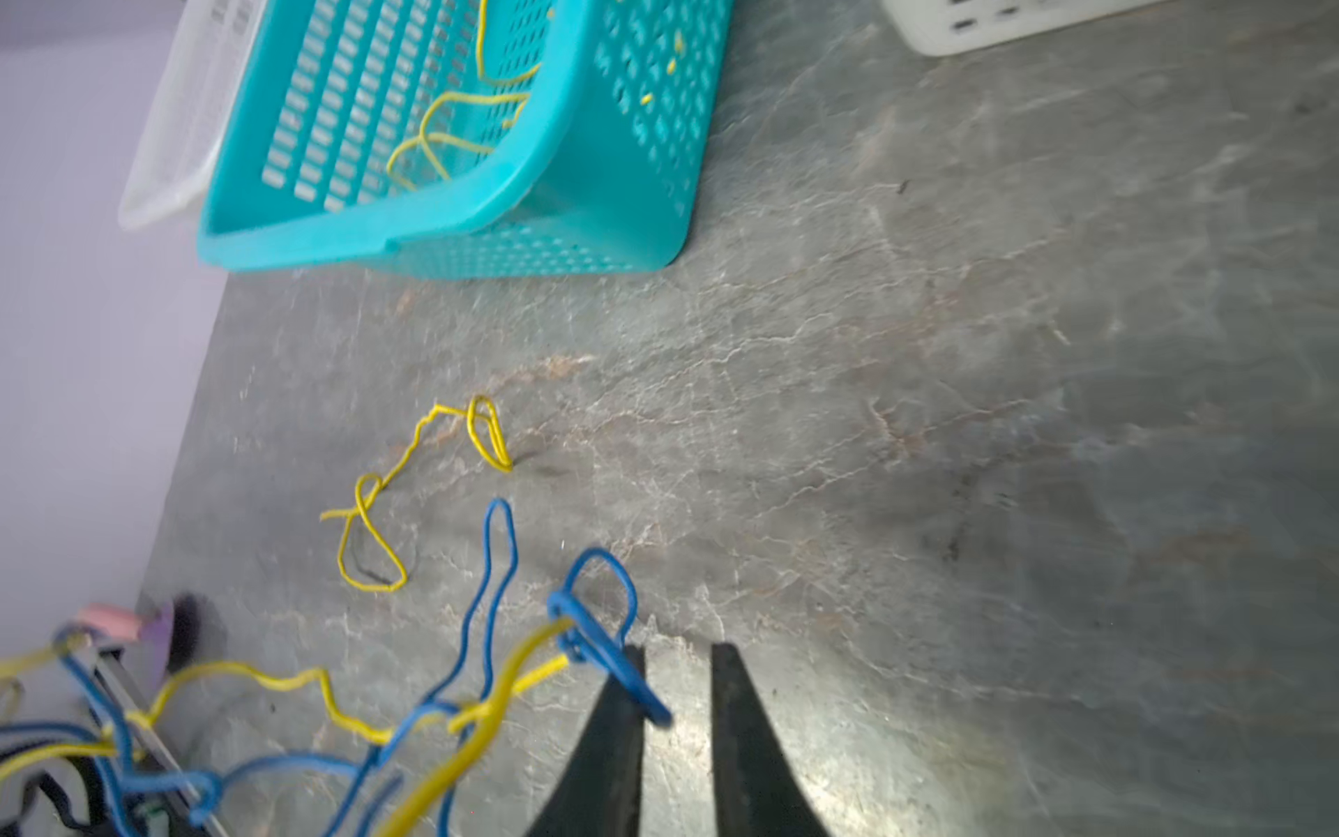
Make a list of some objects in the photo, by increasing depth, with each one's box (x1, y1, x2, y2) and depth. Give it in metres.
turquoise plastic basket: [199, 0, 731, 278], 0.137 m
white plastic basket: [119, 0, 266, 229], 0.400 m

